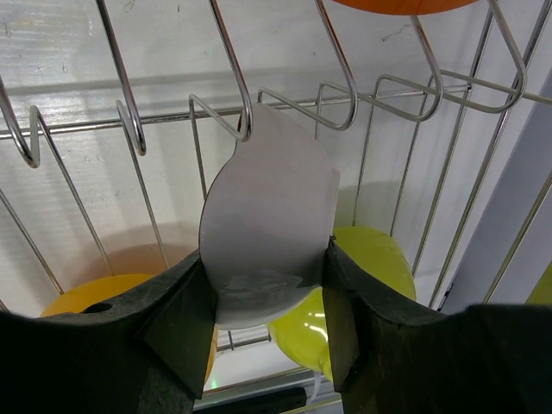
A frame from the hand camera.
Range to the point at (170, 143) in cm? A rough figure will do. Just the number.
=> 18
Range to the point at (379, 85) in cm? A rough figure will do. Just the number.
=> 19
Range to the point at (397, 259) in cm? A rough figure will do. Just the number.
=> 21
Range to the point at (321, 114) in cm? A rough figure will do. Just the number.
=> 20
